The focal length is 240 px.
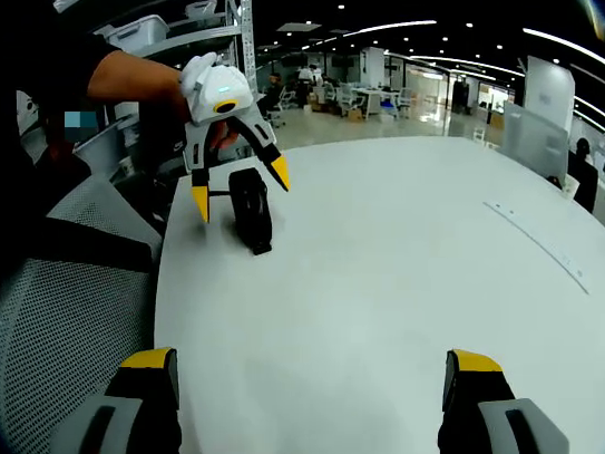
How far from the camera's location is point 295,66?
16.461ft

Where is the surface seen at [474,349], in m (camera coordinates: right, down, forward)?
(0.160, 0.114, 0.155)

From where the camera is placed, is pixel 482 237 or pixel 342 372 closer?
pixel 342 372

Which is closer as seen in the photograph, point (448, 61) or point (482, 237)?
point (482, 237)

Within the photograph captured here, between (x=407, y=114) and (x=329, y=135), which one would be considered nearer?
(x=329, y=135)

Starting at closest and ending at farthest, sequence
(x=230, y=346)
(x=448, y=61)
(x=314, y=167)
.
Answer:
(x=230, y=346), (x=314, y=167), (x=448, y=61)

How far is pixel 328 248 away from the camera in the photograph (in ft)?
0.935

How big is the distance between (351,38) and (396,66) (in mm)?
1359

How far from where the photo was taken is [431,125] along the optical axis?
3.880 metres

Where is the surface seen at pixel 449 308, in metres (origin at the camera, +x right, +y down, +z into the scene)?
(0.150, 0.082, 0.197)

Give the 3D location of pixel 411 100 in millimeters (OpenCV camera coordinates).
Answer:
(2427, -2876, 4374)

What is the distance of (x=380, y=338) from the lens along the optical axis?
7.28 inches

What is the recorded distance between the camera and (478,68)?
352.0 cm

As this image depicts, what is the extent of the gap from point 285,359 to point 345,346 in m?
0.053

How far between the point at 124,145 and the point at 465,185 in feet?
4.541

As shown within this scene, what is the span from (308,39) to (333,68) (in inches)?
41.77

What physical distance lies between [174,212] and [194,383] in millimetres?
318

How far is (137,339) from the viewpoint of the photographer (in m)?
0.205

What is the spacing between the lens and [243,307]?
223mm

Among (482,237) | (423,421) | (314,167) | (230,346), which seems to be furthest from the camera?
(314,167)

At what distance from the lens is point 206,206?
0.300 m

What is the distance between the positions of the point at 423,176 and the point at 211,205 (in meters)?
0.413

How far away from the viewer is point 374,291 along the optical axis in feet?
0.746
